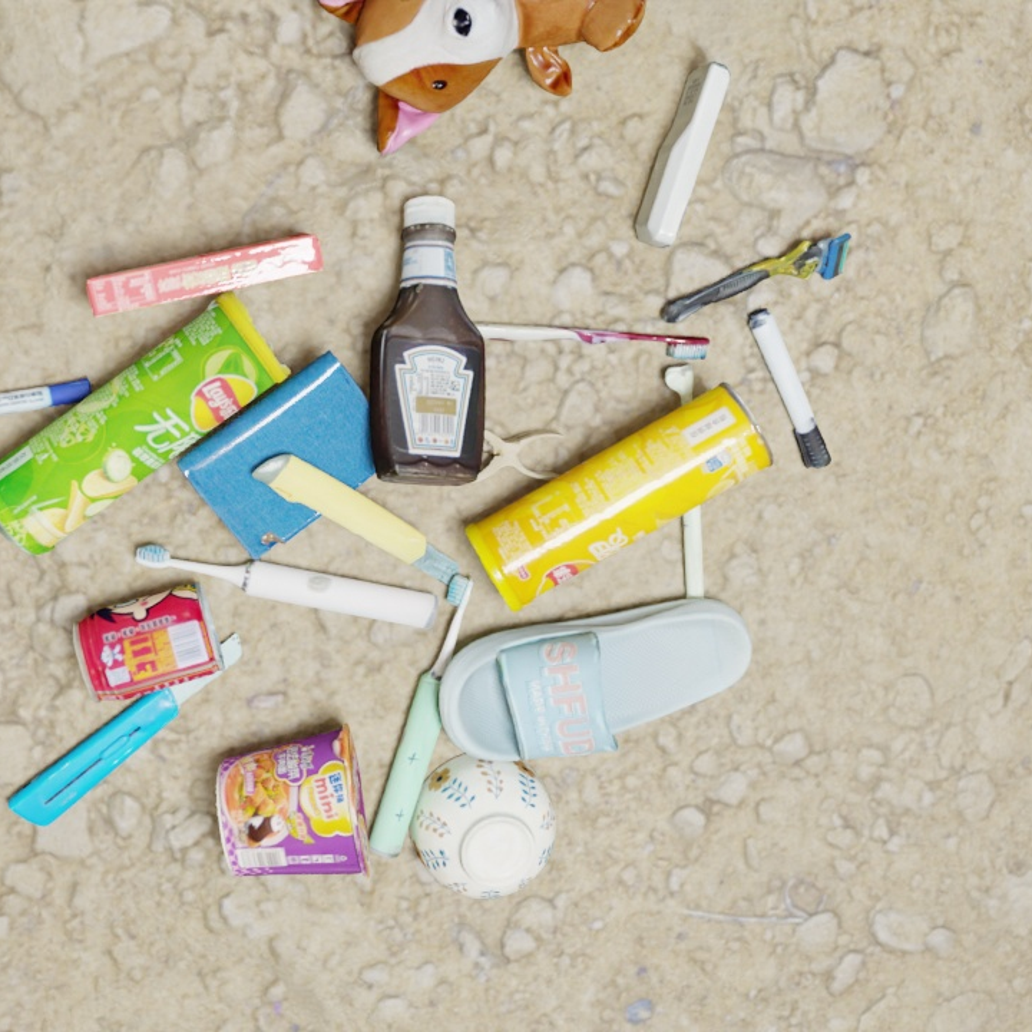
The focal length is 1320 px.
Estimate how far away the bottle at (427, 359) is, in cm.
90.0
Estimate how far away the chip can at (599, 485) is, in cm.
93.7
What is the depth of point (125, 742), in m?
0.951
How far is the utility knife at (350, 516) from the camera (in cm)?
92.7
